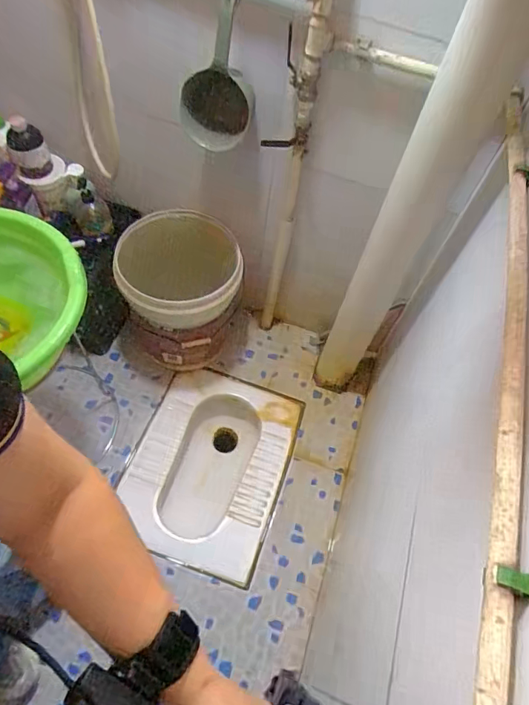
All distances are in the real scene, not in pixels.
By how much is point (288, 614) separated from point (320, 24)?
3.951ft

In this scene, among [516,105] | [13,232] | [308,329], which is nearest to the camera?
[516,105]

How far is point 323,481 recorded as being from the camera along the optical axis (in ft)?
4.135

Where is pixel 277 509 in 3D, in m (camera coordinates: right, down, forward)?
(0.036, 0.418, 1.208)

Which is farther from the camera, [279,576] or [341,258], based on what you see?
[341,258]

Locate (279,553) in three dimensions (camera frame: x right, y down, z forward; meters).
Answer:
(0.038, 0.507, 1.143)

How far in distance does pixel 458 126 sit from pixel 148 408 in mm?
1056

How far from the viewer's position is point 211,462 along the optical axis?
56.97 inches

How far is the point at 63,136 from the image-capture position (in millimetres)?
1121

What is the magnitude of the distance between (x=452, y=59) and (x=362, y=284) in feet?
2.399

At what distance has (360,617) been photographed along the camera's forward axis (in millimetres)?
1104

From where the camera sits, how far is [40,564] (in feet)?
1.096

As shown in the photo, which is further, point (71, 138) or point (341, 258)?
point (341, 258)

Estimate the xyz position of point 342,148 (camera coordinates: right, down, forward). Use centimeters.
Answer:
(18.0, -47.1, 103.3)

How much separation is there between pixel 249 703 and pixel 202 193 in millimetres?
1245

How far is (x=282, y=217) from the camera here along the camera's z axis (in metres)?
1.280

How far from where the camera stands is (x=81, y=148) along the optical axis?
1132 mm

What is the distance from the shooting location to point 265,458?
129.2 cm

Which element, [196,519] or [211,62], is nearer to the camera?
[211,62]

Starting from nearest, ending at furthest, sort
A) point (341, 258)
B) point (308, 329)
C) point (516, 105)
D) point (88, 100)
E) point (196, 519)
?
point (516, 105)
point (88, 100)
point (196, 519)
point (341, 258)
point (308, 329)

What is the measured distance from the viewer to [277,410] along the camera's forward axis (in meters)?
1.366

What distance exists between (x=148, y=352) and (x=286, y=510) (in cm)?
60.3

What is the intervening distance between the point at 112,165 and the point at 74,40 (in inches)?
10.57
